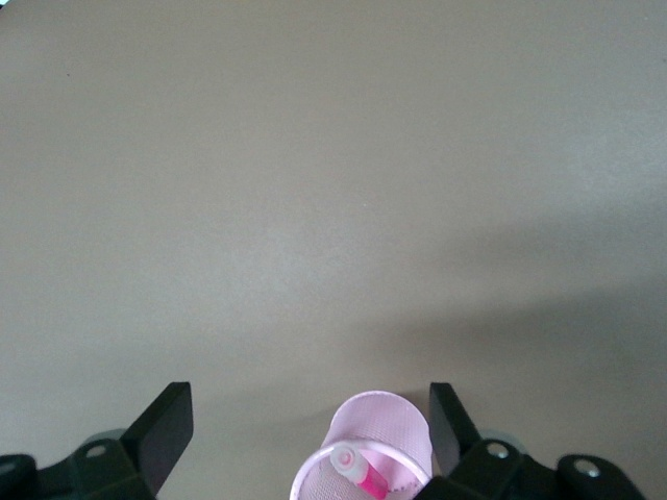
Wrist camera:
[INFO] jaw tip to the pink marker distance: 11 cm
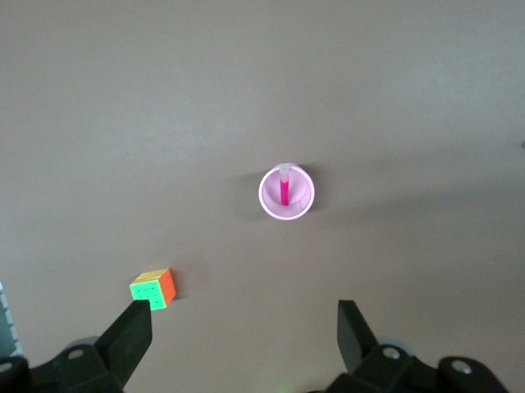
[INFO] jaw tip to the pink marker distance: 36 cm
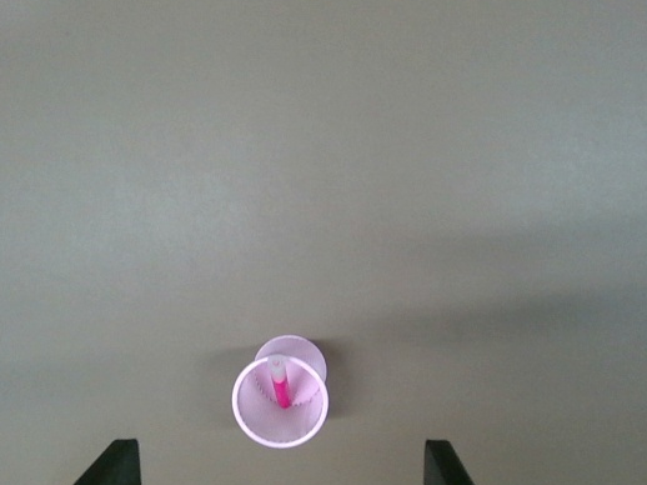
[INFO] jaw tip to the pink marker distance: 28 cm
